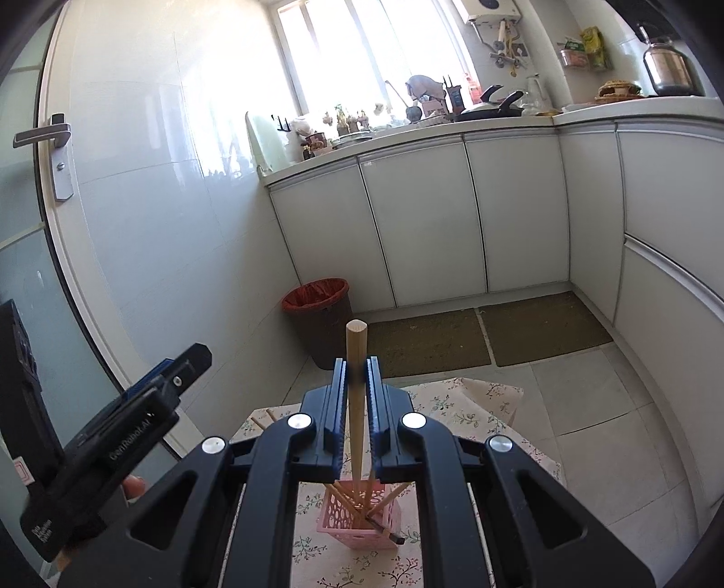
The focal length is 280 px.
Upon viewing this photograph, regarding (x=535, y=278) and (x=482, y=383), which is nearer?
(x=482, y=383)

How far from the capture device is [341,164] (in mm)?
966

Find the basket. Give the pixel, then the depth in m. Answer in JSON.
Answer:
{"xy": [358, 523], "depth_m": 0.251}

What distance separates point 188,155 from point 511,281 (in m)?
1.279

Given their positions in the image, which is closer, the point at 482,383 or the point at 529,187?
the point at 482,383

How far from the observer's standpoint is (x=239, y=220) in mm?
883

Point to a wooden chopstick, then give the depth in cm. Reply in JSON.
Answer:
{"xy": [356, 376], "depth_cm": 12.0}

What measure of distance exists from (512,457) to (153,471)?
1.927 feet

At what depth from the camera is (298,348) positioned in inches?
45.31

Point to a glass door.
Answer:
(32,253)

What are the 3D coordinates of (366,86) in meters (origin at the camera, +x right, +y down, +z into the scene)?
(0.053, -1.270, 1.313)

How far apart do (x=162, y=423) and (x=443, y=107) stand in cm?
155.5

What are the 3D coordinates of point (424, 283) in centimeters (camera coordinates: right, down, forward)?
(27.8, -6.4, 113.5)

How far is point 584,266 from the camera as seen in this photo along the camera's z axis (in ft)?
2.645

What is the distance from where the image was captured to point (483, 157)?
844mm

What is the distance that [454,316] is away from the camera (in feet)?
3.812

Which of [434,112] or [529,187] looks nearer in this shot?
[529,187]

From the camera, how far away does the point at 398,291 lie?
1177mm

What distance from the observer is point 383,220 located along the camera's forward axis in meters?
1.042

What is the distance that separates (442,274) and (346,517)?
3.213 ft
